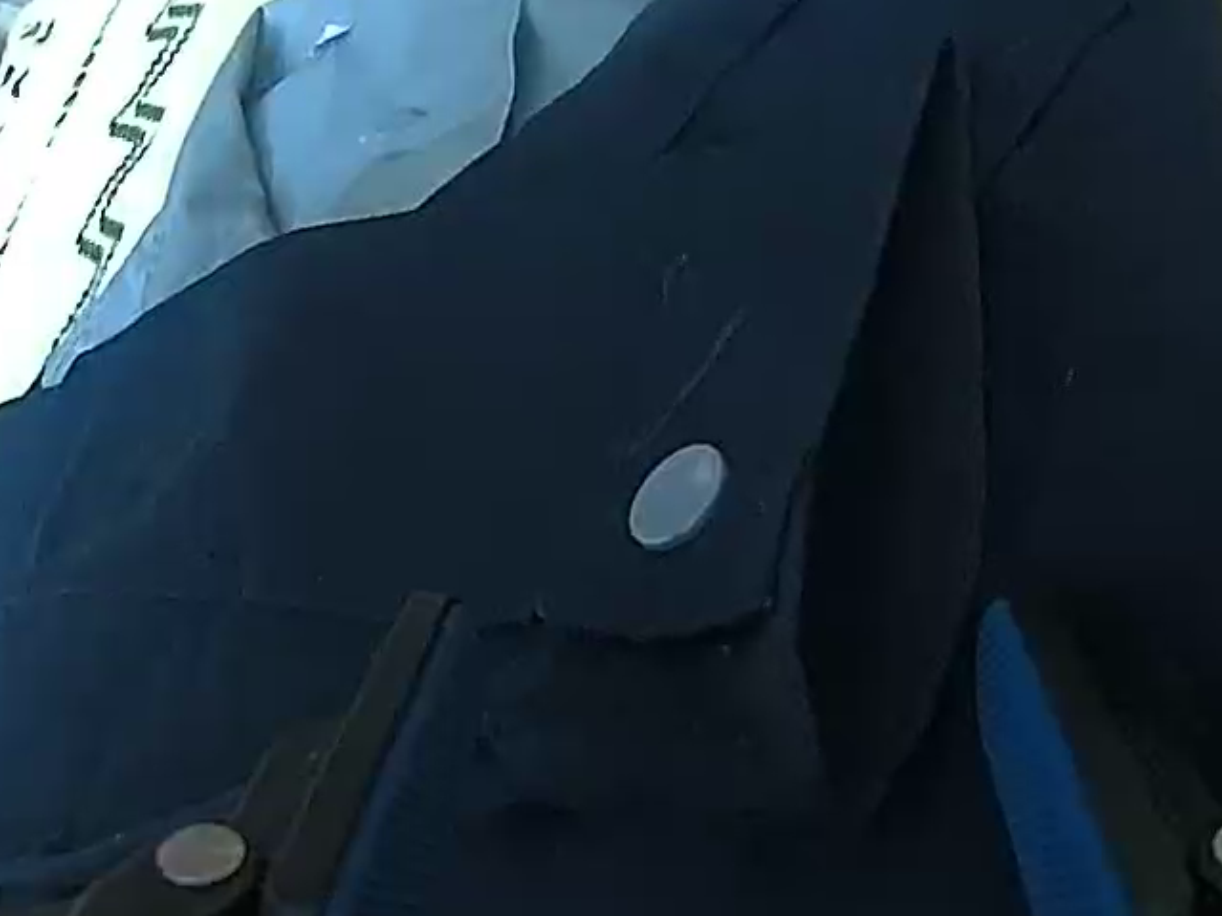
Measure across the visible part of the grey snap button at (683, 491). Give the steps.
True size ≈ 1.6 cm
Edge pixels: (634, 541), (722, 453)
Apparent size = √((722 - 634)² + (541 - 453)²) = 124 px
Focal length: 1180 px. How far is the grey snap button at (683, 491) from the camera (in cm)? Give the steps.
Distance = focal length · true size / apparent size = 1180 · 1.6 / 124 = 15.2 cm
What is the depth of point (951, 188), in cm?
14.9
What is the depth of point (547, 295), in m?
0.19
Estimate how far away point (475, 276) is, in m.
0.20
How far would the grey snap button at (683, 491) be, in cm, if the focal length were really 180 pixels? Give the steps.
Distance = focal length · true size / apparent size = 180 · 1.6 / 124 = 2.3 cm
